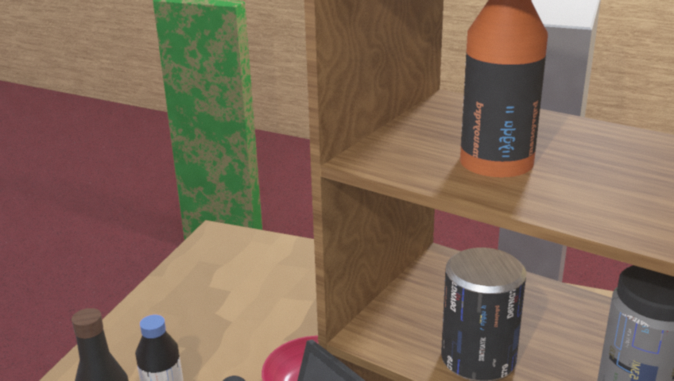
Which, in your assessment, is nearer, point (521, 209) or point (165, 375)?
point (521, 209)

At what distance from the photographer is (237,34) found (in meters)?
2.64

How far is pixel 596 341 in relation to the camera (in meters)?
0.78

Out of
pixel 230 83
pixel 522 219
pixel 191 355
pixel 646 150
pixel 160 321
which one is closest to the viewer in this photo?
pixel 522 219

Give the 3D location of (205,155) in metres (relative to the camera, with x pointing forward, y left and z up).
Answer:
(2.924, 0.503, 0.132)

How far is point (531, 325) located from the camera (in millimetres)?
807

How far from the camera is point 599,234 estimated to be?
0.58 meters

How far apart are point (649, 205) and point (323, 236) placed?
28.9 cm

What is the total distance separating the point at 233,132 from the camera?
9.283ft

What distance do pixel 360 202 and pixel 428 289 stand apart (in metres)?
0.16

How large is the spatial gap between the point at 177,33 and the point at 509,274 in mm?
2245

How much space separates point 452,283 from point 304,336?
48.5 cm

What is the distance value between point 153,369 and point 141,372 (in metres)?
0.02

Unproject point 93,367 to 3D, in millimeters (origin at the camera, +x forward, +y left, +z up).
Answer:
(820, 261, -190)

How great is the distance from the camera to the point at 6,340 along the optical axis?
8.706 ft

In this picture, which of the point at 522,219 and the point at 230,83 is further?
the point at 230,83

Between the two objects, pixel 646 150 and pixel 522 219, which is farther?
pixel 646 150

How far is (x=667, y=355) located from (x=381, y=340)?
289 mm

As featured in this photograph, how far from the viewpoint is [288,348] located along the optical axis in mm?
1075

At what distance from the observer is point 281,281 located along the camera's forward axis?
126.8 centimetres

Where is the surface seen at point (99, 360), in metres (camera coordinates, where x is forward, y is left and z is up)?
(0.820, 0.255, -0.183)

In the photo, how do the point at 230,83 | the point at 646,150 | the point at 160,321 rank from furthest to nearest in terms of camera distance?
the point at 230,83, the point at 160,321, the point at 646,150

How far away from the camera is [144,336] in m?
0.94
